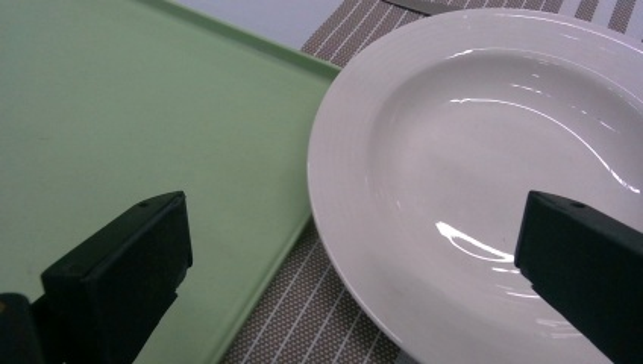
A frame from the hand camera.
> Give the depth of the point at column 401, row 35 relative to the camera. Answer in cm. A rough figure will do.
around 20 centimetres
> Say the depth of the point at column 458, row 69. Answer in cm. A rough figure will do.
around 20 centimetres
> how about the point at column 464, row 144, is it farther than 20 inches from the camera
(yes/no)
no
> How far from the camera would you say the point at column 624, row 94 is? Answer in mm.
around 178 millimetres
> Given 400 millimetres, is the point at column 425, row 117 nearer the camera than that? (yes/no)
yes
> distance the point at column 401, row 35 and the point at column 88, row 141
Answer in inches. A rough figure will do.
around 9 inches
